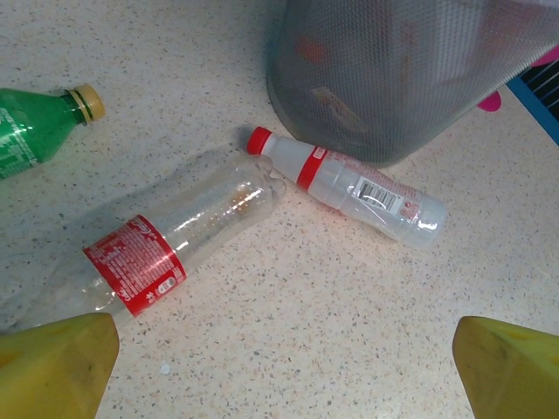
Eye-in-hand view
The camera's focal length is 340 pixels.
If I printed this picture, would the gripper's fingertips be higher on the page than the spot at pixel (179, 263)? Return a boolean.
False.
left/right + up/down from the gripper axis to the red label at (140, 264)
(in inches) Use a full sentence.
The gripper should go 3.8 inches to the left and 2.5 inches down.
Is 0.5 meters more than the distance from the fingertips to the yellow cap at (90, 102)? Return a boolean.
true
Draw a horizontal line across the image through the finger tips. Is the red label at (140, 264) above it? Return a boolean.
True.
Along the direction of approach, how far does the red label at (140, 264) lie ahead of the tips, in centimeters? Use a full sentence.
Along where the gripper points, the separation between its tips and the red label at (140, 264) is 11.7 centimeters.
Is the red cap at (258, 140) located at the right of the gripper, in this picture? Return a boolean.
false
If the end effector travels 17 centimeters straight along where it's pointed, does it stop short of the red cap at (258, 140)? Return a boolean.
true
